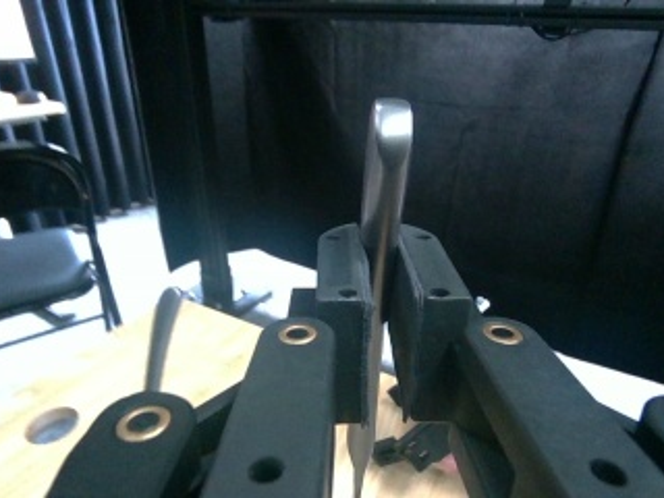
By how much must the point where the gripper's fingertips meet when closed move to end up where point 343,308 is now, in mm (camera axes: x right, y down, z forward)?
(-8, 4, -35)

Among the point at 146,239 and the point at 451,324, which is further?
the point at 146,239

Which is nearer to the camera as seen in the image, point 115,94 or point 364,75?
point 364,75

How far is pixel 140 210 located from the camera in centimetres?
238.1

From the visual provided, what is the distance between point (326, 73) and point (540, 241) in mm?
732

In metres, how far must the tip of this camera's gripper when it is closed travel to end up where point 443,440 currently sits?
0.331

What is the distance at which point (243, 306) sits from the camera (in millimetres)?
1577

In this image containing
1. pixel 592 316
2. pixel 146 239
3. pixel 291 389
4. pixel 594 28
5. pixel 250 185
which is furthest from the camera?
pixel 146 239

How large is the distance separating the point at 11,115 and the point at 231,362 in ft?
3.915

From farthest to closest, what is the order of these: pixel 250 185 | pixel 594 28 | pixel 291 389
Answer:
1. pixel 250 185
2. pixel 594 28
3. pixel 291 389

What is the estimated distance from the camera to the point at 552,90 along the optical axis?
0.993 meters

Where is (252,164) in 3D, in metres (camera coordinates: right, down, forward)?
(-0.276, -0.291, 1.553)

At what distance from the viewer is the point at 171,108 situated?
1.331 meters

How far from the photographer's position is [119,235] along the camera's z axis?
2.134m

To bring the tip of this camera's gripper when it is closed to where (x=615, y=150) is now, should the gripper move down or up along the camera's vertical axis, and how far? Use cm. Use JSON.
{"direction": "up", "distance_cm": 22.1}

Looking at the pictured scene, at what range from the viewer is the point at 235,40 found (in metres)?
1.363

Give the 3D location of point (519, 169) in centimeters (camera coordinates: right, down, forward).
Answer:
(45.6, -19.4, 108.8)

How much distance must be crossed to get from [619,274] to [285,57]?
1.062 meters

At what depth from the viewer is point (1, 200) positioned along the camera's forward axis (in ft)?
2.851

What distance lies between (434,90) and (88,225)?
0.891 meters

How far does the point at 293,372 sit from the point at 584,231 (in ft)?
3.849

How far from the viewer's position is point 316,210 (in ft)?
4.866

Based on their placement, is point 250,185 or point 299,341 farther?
point 250,185

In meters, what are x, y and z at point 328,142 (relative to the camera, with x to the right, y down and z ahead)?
(-0.009, -0.321, 1.352)

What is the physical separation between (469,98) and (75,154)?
1.767m

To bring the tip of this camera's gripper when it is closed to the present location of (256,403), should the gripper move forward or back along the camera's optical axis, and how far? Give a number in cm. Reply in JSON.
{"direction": "back", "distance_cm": 5.4}

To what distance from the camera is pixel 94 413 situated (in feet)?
1.593
